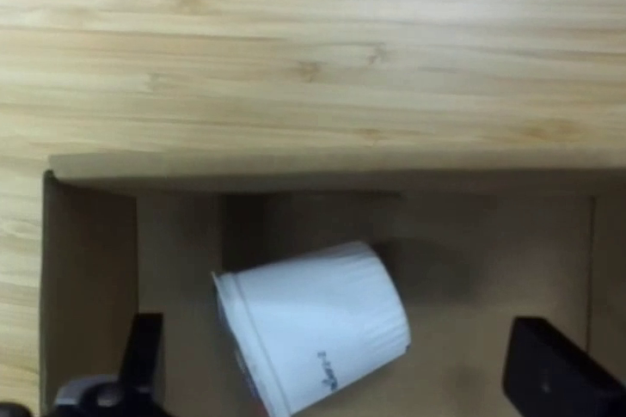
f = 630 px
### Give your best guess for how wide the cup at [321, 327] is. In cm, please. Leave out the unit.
4.7

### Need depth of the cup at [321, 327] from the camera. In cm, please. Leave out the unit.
16.8

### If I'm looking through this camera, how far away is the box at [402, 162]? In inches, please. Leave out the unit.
5.2

